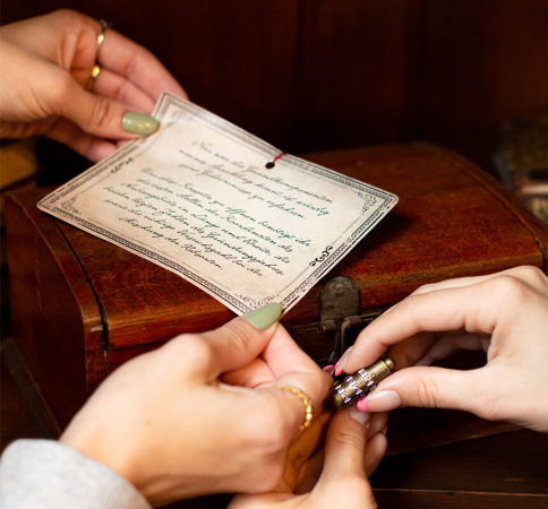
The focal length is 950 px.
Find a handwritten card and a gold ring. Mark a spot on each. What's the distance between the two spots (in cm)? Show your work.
Handwritten card: pixel (222, 209), depth ≈ 47.3 cm
Gold ring: pixel (305, 403), depth ≈ 37.4 cm
Gap across the image ≈ 9.0 cm
Depth gap = 47.3 − 37.4 = 9.9 cm
Straight-line distance = √(gap across the image² + depth gap²) = √(9.0² + 9.9²) = 13.4 cm
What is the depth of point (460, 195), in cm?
52.2
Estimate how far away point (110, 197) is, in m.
0.484
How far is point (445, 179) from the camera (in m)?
0.543
